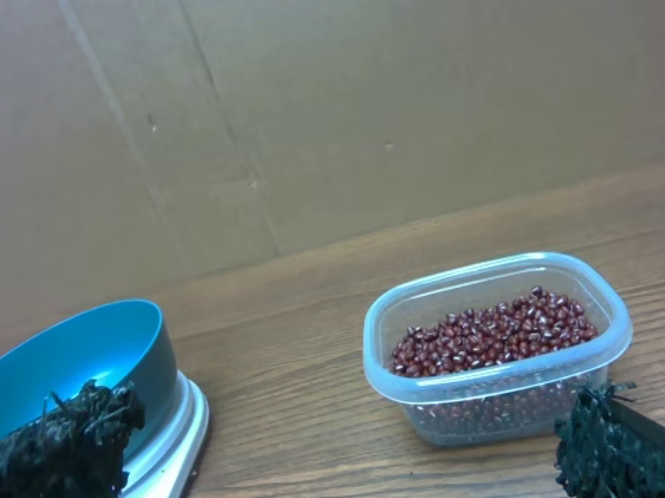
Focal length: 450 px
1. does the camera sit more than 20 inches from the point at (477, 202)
yes
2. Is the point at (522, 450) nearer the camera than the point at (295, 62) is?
yes
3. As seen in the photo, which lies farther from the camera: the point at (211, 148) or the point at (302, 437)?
the point at (211, 148)
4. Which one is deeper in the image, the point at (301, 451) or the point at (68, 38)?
the point at (68, 38)
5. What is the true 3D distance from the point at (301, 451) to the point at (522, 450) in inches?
6.0 inches
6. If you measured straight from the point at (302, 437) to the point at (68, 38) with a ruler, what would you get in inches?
21.7 inches
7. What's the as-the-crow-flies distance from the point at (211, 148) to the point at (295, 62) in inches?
6.3 inches
